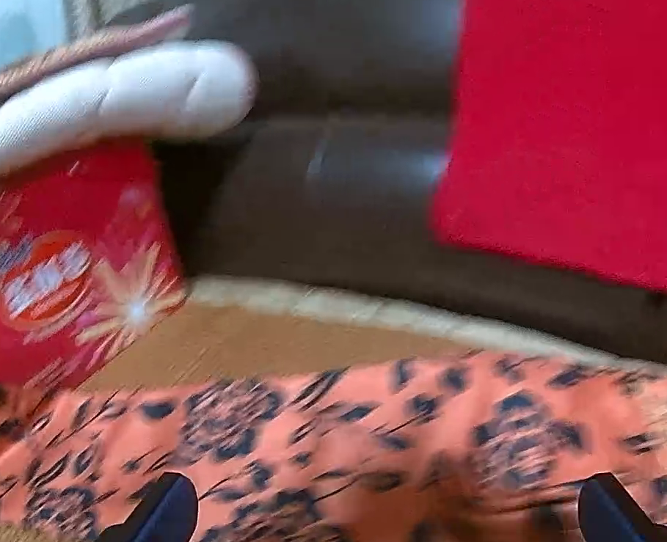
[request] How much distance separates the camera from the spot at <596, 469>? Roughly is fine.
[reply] The camera is 19 cm from the spot at <596, 469>.
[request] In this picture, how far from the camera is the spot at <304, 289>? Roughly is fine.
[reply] I'd estimate 40 cm.
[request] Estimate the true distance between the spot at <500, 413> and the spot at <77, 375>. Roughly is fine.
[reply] approx 32 cm
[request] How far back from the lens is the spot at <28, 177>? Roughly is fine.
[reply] That's 27 cm.
